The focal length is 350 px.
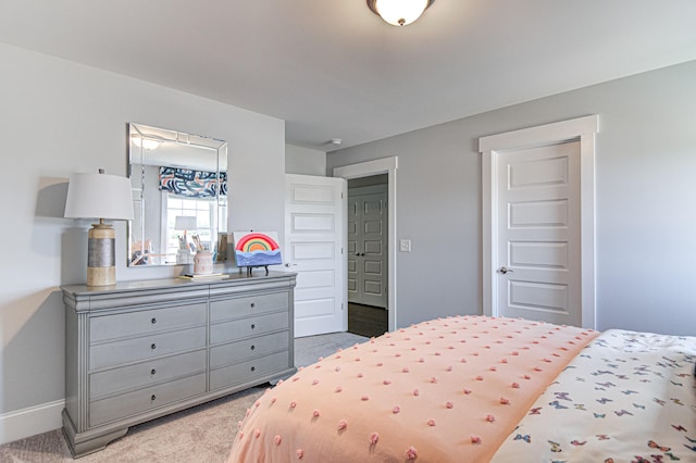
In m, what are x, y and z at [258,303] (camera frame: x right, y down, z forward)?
(-0.70, 0.56, 2.71)

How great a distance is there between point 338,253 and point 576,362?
11.2 ft

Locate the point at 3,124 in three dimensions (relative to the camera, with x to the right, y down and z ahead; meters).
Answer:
(-2.06, -0.64, 2.08)

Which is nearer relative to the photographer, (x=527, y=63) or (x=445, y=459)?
(x=445, y=459)

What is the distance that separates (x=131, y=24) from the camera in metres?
1.90

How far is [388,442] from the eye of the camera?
851 millimetres

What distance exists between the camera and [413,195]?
3.83m

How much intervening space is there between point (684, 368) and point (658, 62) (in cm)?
220

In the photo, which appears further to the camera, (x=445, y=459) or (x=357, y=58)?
(x=357, y=58)

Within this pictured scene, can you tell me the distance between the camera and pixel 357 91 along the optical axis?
2801mm

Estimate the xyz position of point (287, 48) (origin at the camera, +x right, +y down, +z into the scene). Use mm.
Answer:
(-371, -1125, 2135)

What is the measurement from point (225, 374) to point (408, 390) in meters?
1.89

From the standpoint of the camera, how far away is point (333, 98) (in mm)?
2936

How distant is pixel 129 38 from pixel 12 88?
2.64ft

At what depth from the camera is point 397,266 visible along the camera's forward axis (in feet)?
13.0

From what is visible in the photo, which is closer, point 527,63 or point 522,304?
point 527,63

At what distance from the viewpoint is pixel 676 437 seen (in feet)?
2.48

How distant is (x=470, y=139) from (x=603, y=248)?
1468 millimetres

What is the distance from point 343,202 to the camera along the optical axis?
4.59m

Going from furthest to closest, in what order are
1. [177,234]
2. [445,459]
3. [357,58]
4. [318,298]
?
[318,298] → [177,234] → [357,58] → [445,459]

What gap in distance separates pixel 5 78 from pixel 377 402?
9.15 feet

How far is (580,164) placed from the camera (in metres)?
2.76

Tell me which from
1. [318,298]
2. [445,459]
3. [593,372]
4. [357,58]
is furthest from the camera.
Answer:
[318,298]
